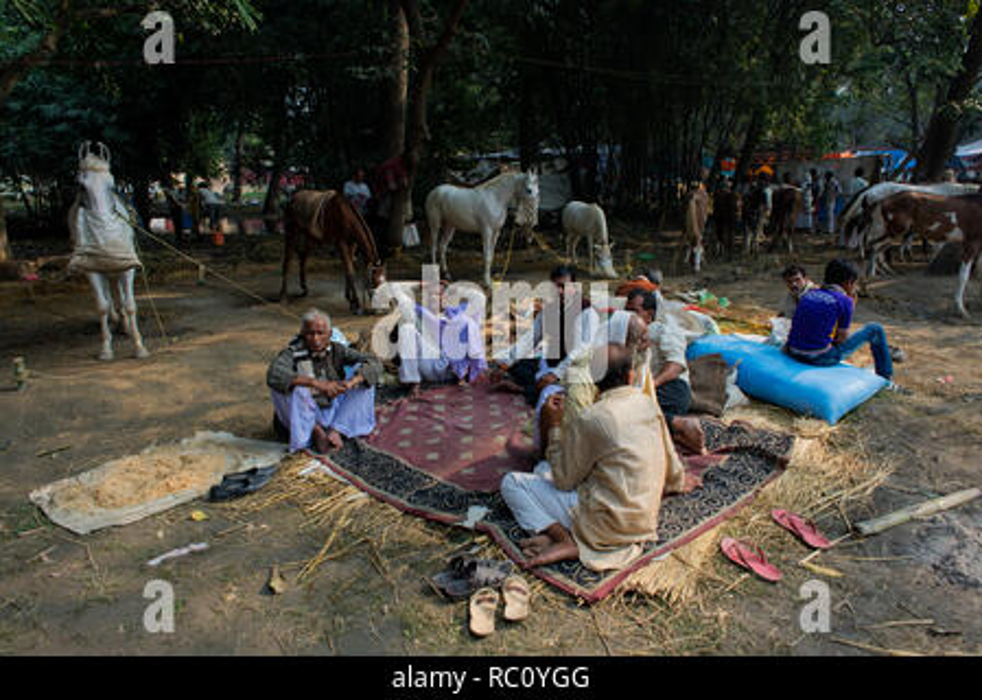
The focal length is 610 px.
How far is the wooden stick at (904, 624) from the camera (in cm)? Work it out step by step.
Endpoints: (868, 625), (934, 621)
Real span: about 28.6 cm
Span in pixels = sqrt((934 - 868)^2 + (625 - 621)^2) = 66 px
Distance from the camera = focal length * real span / span in pixels = 610 * 28.6 / 66 = 264.3 cm
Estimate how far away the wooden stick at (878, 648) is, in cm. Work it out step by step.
Endpoints: (831, 638), (927, 654)
Real span: about 40.1 cm
Span in pixels = sqrt((927 - 831)^2 + (654 - 638)^2) = 97 px
Distance from the camera = focal length * real span / span in pixels = 610 * 40.1 / 97 = 252.2 cm
